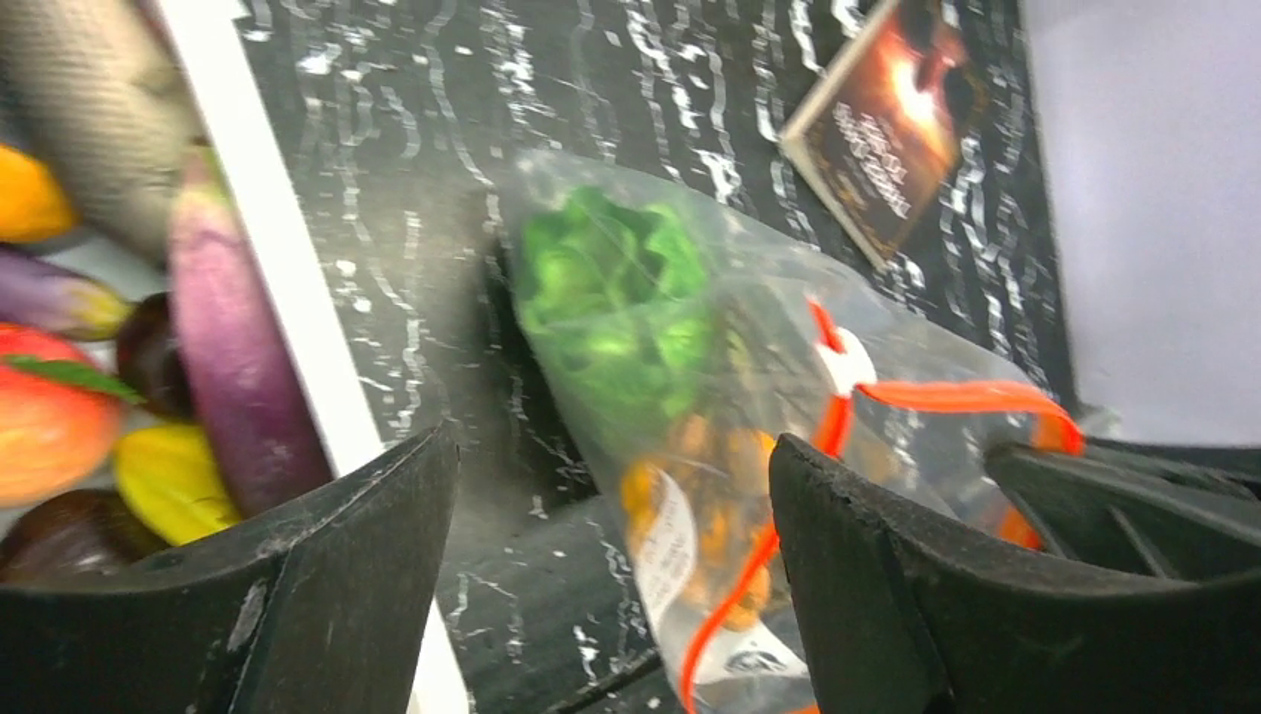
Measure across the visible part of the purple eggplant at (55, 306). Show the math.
Real size: about 2.8 cm
Edges: (47, 331), (68, 269)
Size in pixels = sqrt((68 - 47)^2 + (331 - 269)^2) = 65 px
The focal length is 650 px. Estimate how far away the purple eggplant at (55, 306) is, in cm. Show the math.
Depth = focal length * real size / size in pixels = 650 * 2.8 / 65 = 28.0 cm
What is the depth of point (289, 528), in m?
0.09
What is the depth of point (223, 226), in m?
0.24
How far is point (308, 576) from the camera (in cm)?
8.0
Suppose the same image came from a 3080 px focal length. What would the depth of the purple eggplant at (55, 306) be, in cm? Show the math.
Depth = focal length * real size / size in pixels = 3080 * 2.8 / 65 = 132.7 cm
